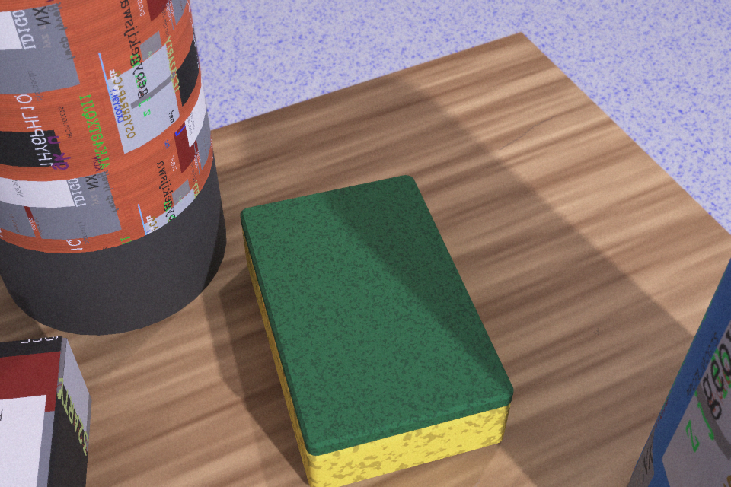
The point at <455, 33> appears at a camera distance of 198.6 cm.
The sponge at pixel <372, 332> appears at a camera distance of 26.4 cm.
The point at <27, 102> appears at a camera distance of 22.5 cm.
The point at <162, 29> appears at a camera distance of 23.5 cm.
